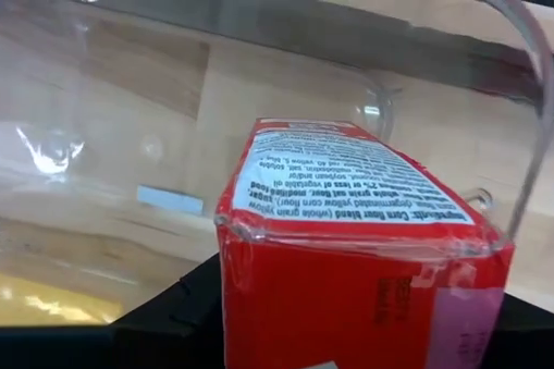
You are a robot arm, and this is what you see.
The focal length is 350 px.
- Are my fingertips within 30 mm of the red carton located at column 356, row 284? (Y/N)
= N
